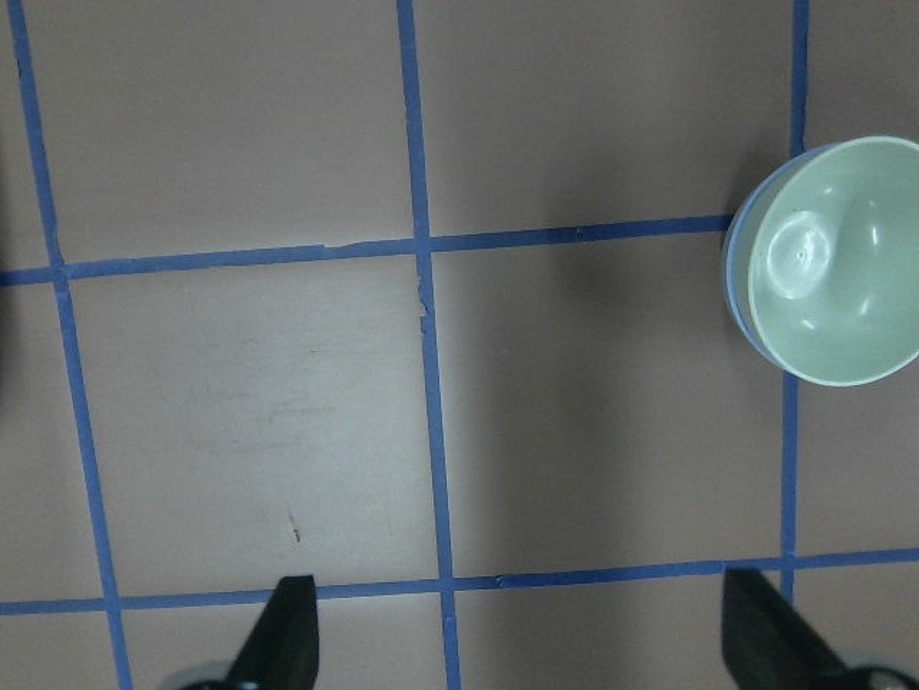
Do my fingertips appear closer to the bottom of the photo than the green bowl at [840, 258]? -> Yes.
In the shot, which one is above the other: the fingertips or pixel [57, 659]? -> In the shot, the fingertips are above pixel [57, 659].
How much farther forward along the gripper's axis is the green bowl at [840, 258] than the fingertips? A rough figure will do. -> 0.28m in the pointing direction.
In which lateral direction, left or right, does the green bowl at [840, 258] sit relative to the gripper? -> I'm going with right.
